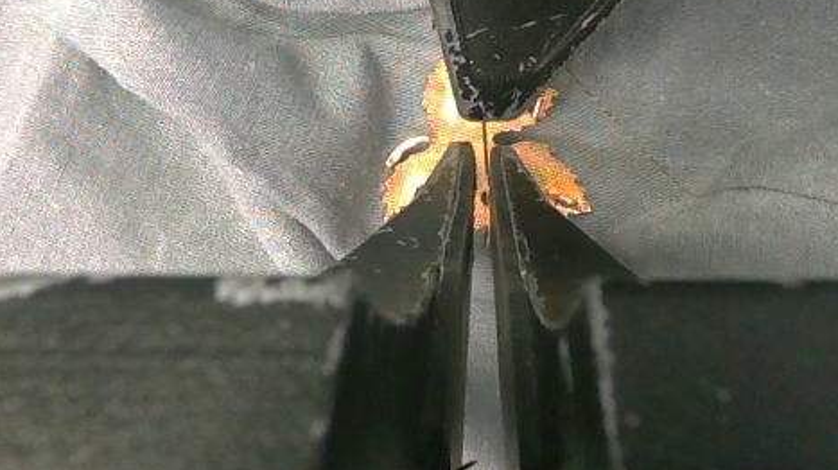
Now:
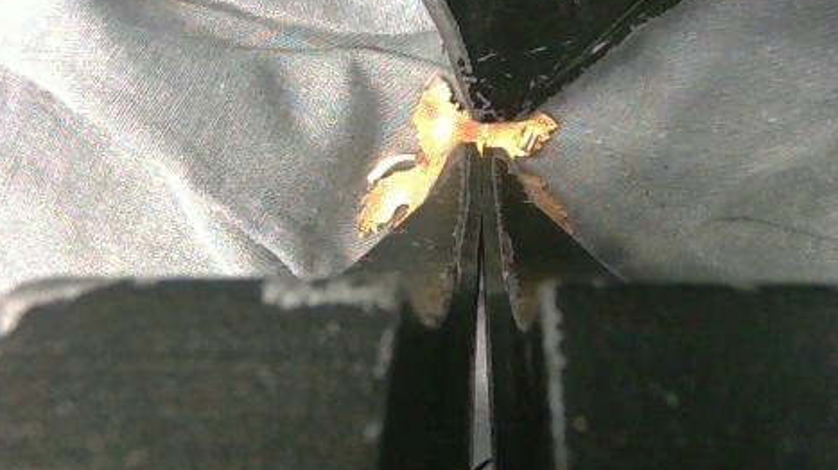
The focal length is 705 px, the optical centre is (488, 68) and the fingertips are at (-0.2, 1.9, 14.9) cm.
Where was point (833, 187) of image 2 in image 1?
out of view
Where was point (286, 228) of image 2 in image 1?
[317, 201]
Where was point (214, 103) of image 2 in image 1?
[246, 80]
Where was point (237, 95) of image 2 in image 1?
[266, 75]
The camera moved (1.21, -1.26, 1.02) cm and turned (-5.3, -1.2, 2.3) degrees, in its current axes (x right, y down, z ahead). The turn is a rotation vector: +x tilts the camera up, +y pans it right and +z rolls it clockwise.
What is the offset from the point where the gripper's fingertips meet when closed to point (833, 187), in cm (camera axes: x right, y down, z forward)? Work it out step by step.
In image 1: out of view, so can't triangulate
Depth by eye ≈ 13.8 cm
Right of the camera = (x - centre x) × depth / focal length = (833 - 488) × 13.8 / 705 = 6.8 cm
Down from the camera = (y - centre y) × depth / focal length = (187 - 68) × 13.8 / 705 = 2.3 cm
From the fingertips = (right, down, depth) - fingertips = (6.8, 2.3, 13.8) - (-0.2, 1.9, 14.9) = (7.0, 0.4, -1.1) cm
Between the fingers? no
